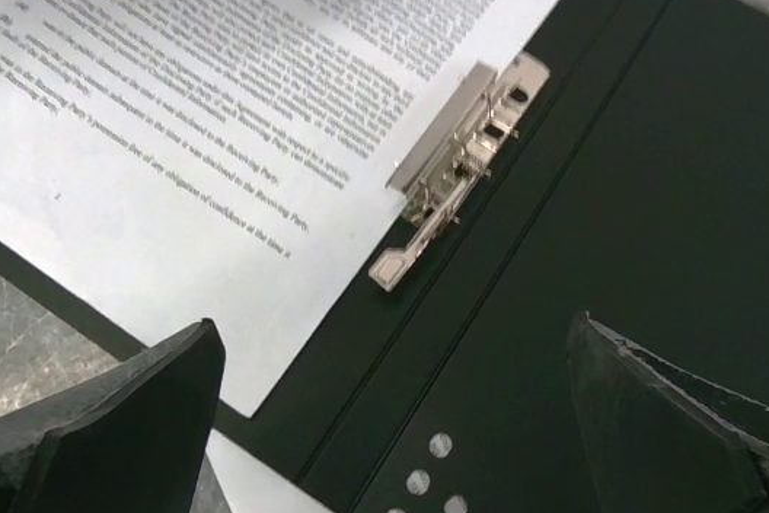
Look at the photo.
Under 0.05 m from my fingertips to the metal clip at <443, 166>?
Nope.

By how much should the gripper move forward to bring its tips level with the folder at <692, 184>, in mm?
About 119 mm.

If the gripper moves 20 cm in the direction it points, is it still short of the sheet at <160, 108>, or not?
Nope.

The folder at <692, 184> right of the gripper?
Yep.

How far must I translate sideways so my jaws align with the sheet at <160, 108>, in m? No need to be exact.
Left: 0.09 m.

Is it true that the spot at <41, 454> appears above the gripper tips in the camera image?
Nope.

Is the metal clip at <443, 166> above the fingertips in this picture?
Yep.

